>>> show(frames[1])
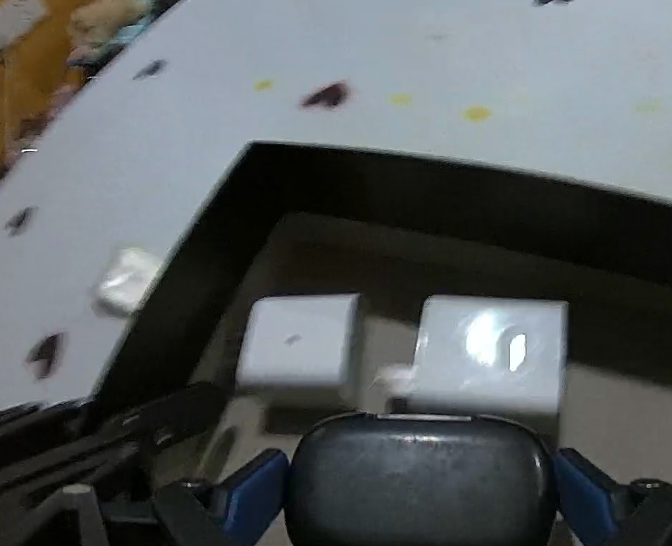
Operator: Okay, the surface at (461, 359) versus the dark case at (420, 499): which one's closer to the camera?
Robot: the dark case at (420, 499)
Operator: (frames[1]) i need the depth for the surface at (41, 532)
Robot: 7.3 cm
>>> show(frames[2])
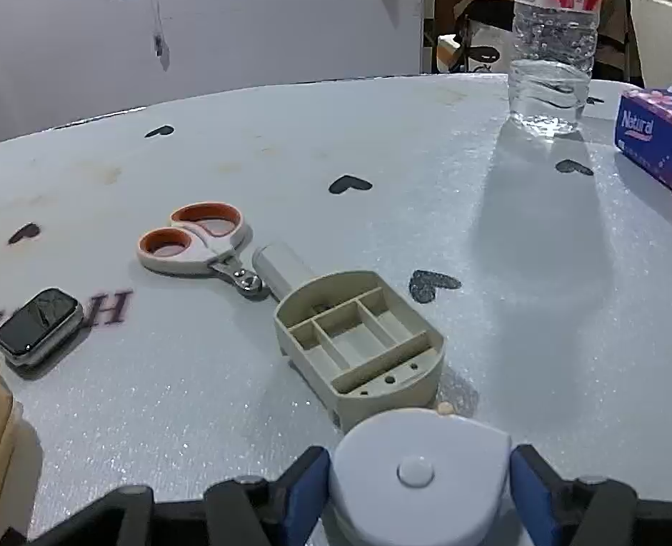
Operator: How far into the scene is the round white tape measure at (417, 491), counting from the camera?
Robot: 14.2 cm
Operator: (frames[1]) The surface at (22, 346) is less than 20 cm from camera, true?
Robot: no
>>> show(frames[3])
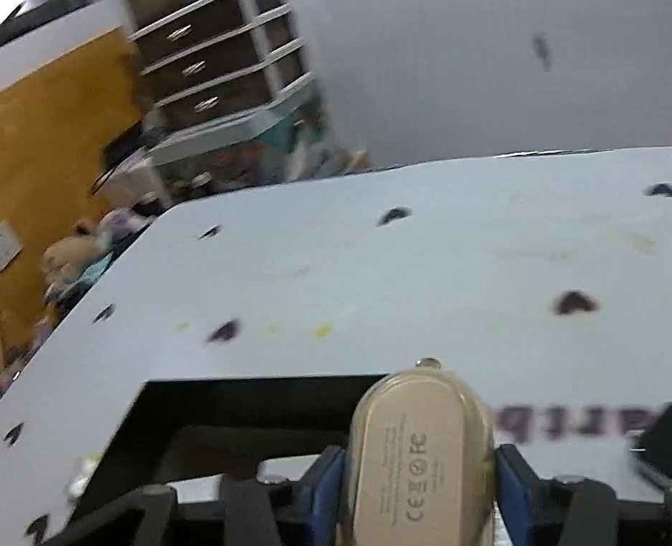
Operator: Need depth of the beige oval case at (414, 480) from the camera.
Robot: 11.9 cm
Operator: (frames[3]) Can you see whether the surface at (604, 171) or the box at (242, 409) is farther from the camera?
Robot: the surface at (604, 171)
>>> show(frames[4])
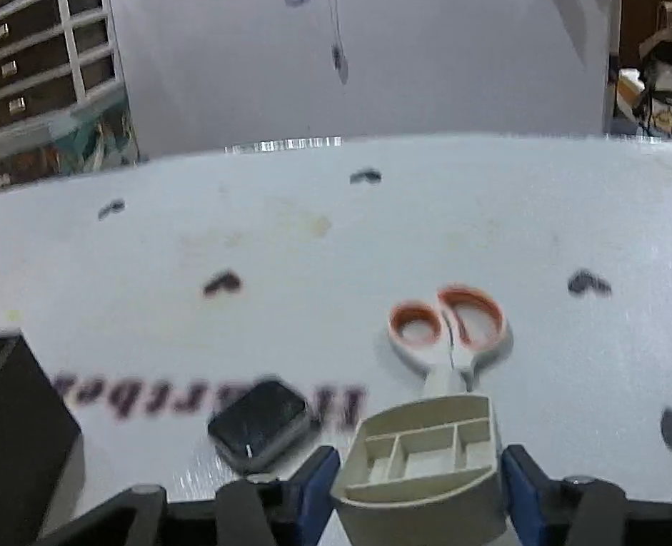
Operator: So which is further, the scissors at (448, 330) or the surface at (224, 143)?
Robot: the surface at (224, 143)
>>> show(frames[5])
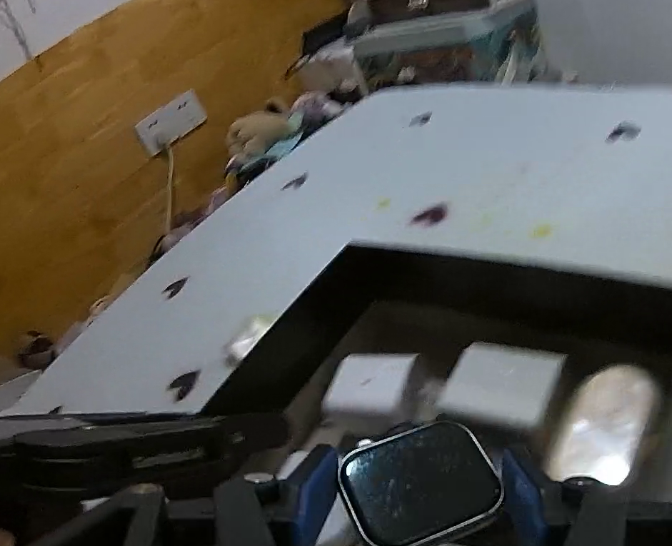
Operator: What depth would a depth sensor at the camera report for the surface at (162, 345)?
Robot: 45.4 cm
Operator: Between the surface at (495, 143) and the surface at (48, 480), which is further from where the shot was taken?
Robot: the surface at (495, 143)
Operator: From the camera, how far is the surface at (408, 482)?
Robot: 12.3 cm
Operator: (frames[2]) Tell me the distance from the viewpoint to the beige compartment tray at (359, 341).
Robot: 19.9 cm
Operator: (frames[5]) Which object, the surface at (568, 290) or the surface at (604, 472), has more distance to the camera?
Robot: the surface at (568, 290)
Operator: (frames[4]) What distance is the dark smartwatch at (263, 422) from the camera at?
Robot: 23.2 cm
